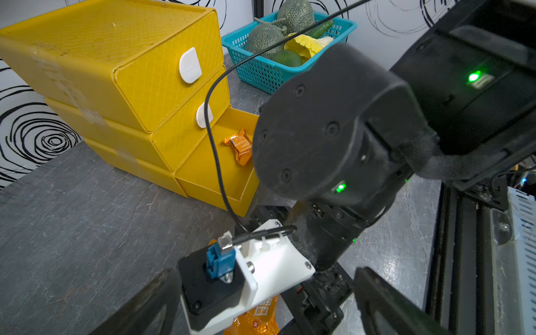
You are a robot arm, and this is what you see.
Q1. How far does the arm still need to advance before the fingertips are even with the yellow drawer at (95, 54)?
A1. 164 mm

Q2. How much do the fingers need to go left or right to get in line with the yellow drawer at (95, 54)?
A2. left by 179 mm

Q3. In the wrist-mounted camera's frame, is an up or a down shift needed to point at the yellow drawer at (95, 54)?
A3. up

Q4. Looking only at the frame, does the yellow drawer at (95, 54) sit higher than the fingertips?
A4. yes

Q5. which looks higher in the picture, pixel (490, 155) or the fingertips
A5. pixel (490, 155)

